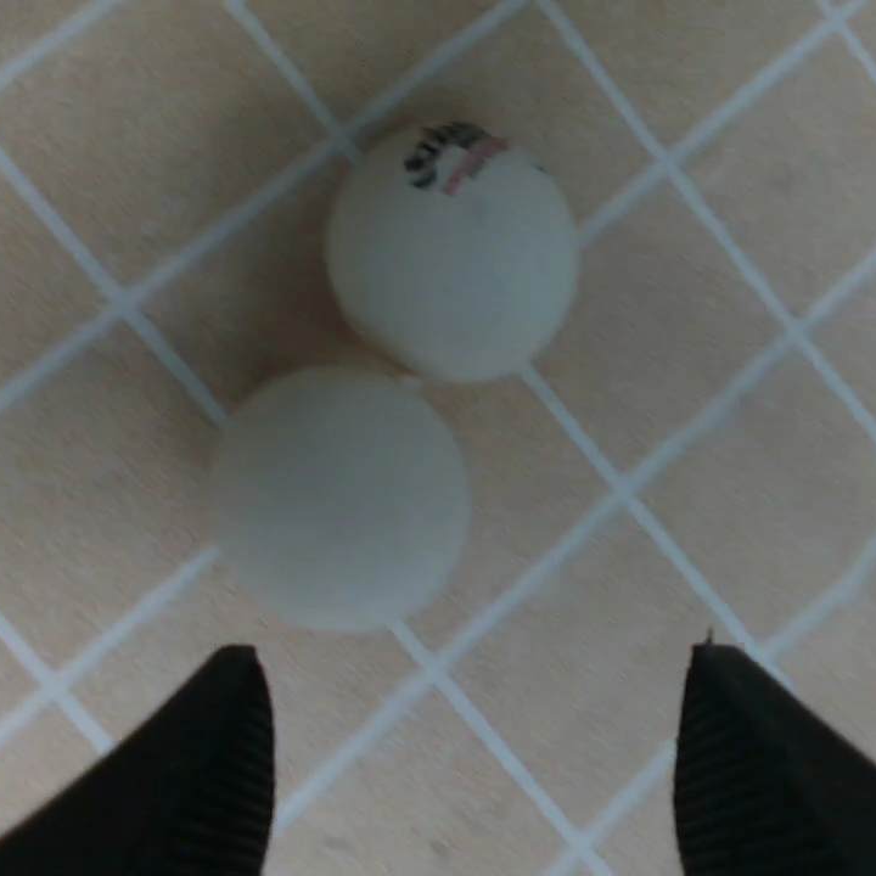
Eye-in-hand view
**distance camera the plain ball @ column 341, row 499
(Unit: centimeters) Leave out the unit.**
15.2

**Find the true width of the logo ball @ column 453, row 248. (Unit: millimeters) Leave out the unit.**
40

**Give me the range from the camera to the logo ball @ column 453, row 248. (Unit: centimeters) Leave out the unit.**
15.9

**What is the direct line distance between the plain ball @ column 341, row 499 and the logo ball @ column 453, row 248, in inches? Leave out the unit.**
1.6

